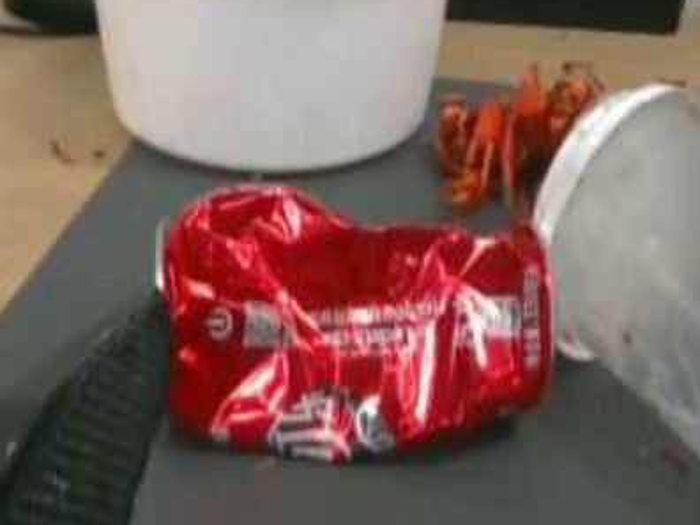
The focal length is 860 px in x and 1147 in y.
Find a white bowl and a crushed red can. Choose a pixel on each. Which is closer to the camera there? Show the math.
White bowl: pixel (273, 4), depth ≈ 40.7 cm
Crushed red can: pixel (338, 340), depth ≈ 29.2 cm
Depths: 29.2 < 40.7
Closer: crushed red can
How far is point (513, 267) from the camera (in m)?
0.29
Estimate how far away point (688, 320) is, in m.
0.27
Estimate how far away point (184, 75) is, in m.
0.43
